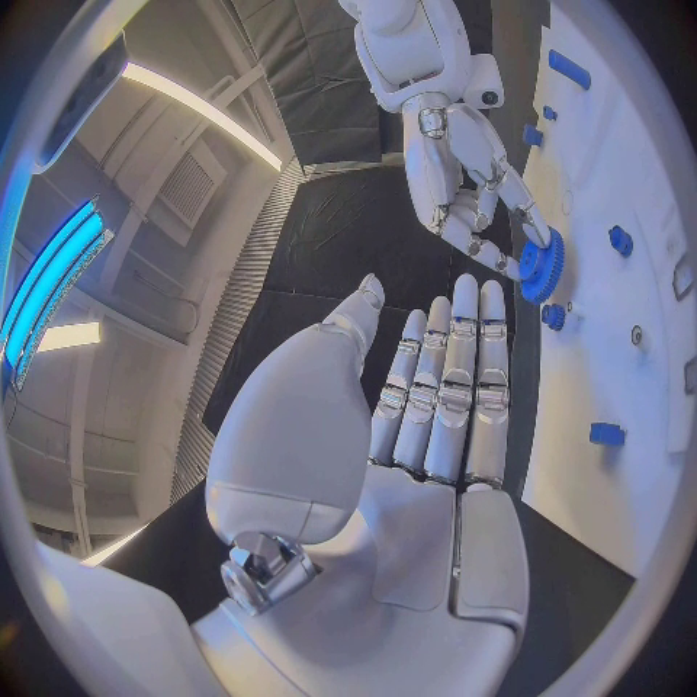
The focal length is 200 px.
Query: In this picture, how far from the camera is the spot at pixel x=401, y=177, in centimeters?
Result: That's 92.2 centimeters.
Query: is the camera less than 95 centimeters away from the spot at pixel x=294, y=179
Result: nope
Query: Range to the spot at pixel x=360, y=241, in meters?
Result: That's 0.902 meters.
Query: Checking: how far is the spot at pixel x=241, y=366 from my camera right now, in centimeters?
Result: Maybe 98.4 centimeters.
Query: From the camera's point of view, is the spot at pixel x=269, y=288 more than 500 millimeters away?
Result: yep
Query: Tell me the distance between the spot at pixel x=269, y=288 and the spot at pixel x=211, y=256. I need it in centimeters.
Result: 99.1 centimeters
